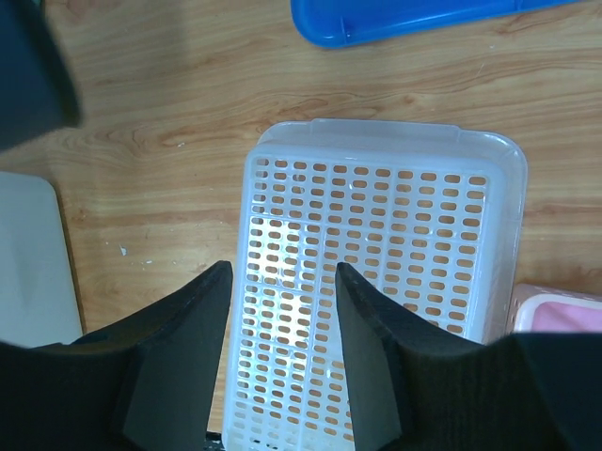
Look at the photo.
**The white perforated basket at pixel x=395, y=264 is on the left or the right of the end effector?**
Right.

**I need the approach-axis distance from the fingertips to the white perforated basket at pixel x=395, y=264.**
0.069 meters.

